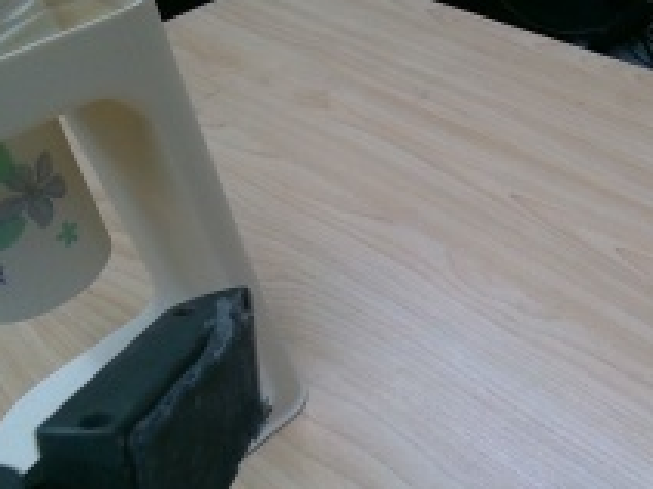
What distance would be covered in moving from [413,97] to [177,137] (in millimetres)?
310

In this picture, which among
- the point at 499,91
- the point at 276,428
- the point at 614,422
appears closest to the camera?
the point at 614,422

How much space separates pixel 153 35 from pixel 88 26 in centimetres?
1.8

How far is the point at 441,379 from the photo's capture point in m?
0.306

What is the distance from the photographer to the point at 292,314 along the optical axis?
1.171 feet

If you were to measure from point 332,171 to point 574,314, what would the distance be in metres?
0.191

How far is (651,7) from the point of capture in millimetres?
1732

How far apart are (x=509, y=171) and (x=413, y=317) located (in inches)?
5.17

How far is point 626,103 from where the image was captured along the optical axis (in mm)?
444

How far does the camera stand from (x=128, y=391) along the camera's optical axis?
72mm

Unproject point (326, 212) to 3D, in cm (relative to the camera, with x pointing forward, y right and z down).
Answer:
(41.5, 0.2, -1.9)

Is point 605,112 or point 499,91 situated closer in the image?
point 605,112

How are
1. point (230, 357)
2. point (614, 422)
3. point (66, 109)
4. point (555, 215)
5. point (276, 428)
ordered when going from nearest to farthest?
point (230, 357), point (66, 109), point (614, 422), point (276, 428), point (555, 215)

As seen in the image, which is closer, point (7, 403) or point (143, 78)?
point (143, 78)

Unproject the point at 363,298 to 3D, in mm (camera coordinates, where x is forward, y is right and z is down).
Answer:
(354, 21, 28)

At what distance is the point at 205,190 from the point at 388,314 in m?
0.142

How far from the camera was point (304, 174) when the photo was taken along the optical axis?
44.8cm

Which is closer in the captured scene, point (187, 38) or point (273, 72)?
point (273, 72)

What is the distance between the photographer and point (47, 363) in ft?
1.196

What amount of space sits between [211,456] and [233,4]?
0.649 meters

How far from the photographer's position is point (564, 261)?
1.131ft

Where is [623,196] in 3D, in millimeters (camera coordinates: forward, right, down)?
(374, 175, -29)

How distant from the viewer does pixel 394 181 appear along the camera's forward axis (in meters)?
0.425
